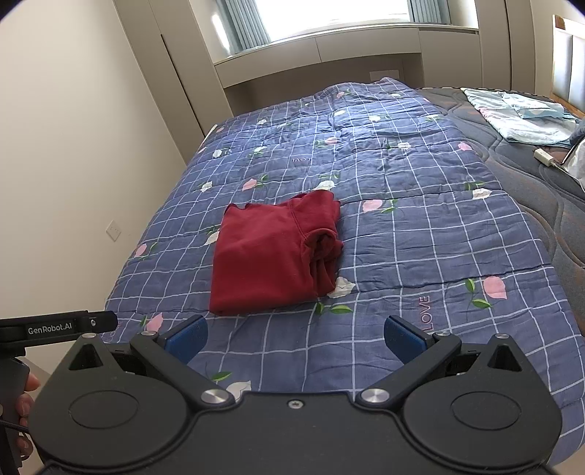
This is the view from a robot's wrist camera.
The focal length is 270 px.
Question: So how far away from us is the point at column 420, row 271 in this picture? (in meters) Reply in plain English.
Answer: I'd say 0.41m.

Question: The point at column 196, row 121 is how far from the point at column 220, row 94? (in meters) Reply in plain English.
Answer: Close to 0.30m.

Question: Estimate depth: the point at column 245, row 99. (in meters) Reply in plain English.
Answer: Roughly 1.96m.

Question: camera distance: the point at column 203, row 90 less than the point at column 356, row 81?
Answer: Yes.

Question: what depth is the point at column 220, row 94 at
(in meters) Reply in plain English.
Answer: Depth: 1.65m.

Question: depth of the point at column 152, row 133
(in meters) Reply in plain English.
Answer: The depth is 1.68m.

Question: Is the point at column 196, row 121 out past 1.2m from the camera?
Answer: Yes.

Question: Straight-line distance, the point at column 152, row 133 to the point at column 356, row 81? (in meters) Reply in plain English.
Answer: Approximately 1.68m.

